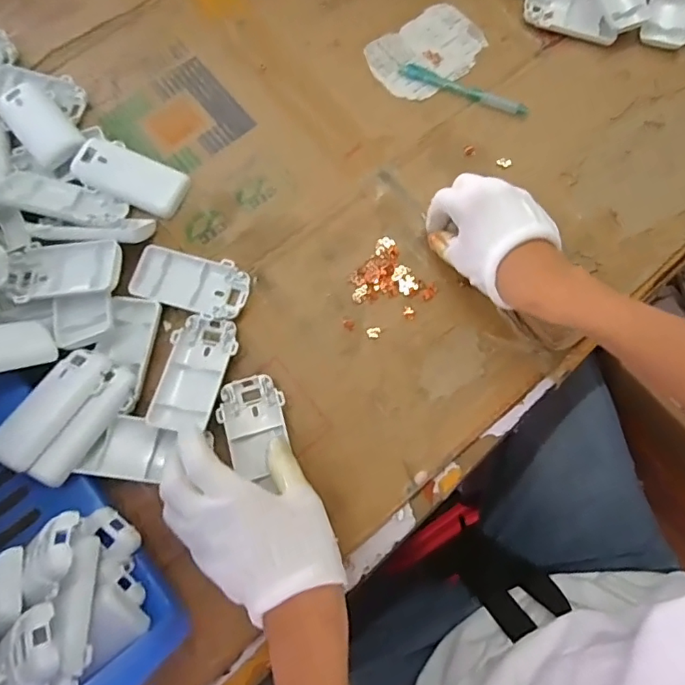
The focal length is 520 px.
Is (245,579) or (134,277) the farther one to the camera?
(134,277)

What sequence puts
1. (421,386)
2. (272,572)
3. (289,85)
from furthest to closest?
(289,85)
(421,386)
(272,572)

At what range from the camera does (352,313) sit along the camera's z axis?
1.477ft

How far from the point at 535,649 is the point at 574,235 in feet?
1.106

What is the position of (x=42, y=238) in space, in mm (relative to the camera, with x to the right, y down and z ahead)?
(-239, -86, 449)

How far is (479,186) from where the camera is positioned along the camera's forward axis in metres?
0.378

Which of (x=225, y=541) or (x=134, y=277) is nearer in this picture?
(x=225, y=541)

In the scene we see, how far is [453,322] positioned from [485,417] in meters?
0.085

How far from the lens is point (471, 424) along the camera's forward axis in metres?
0.425

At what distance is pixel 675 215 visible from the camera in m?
0.448

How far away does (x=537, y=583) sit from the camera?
0.466 m

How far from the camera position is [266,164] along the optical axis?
482 mm

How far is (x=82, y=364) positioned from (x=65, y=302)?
0.067m

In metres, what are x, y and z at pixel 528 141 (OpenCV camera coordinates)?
(0.176, -0.189, 0.466)

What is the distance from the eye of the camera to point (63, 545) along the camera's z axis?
34.6 cm

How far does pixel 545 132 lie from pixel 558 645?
1.412 ft

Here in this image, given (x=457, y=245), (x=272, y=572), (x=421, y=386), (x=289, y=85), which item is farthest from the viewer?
(x=289, y=85)

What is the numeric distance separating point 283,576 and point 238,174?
335mm

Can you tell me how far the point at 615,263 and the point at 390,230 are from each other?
0.672 ft

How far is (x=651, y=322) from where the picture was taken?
348 millimetres

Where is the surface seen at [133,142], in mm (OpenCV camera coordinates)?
(-189, -185, 497)

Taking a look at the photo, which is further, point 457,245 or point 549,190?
point 549,190

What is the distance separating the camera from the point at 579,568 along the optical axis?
1.646 feet
